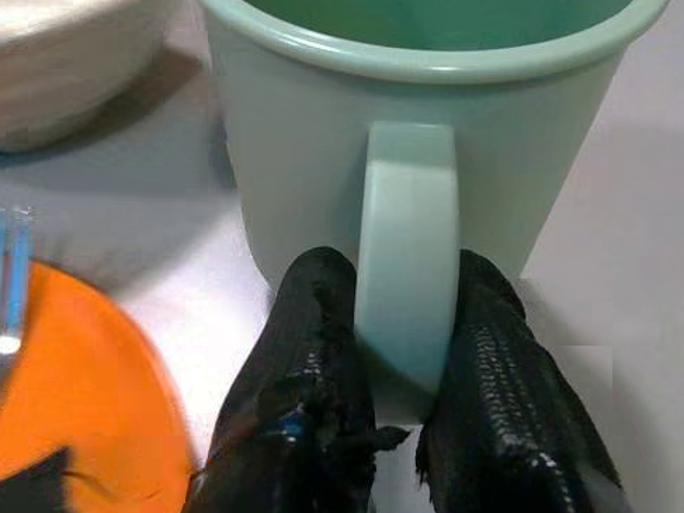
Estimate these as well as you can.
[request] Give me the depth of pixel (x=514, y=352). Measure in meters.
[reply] 0.066 m
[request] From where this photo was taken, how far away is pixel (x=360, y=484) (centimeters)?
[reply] 6.5 cm
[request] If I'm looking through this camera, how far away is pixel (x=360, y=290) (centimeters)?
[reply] 7.0 cm
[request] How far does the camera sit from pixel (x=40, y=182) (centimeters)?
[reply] 19.9 cm
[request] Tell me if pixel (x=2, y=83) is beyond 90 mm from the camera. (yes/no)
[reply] Yes
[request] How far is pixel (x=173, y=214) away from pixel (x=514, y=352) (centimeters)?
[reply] 15.0 cm
